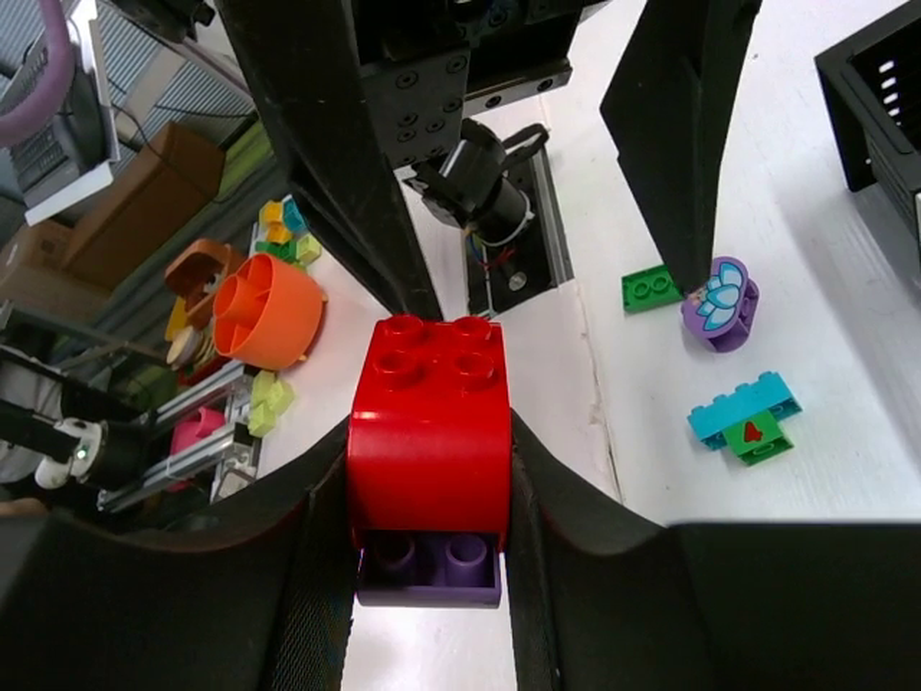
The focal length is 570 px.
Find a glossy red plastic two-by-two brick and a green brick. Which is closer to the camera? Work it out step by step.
Glossy red plastic two-by-two brick: at (429, 431), depth ≈ 11.0 cm
Green brick: at (651, 288), depth ≈ 46.6 cm
Comparison: 11.0 < 46.6
Answer: glossy red plastic two-by-two brick
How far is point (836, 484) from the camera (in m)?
0.341
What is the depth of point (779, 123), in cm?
45.3
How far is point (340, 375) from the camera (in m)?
0.721
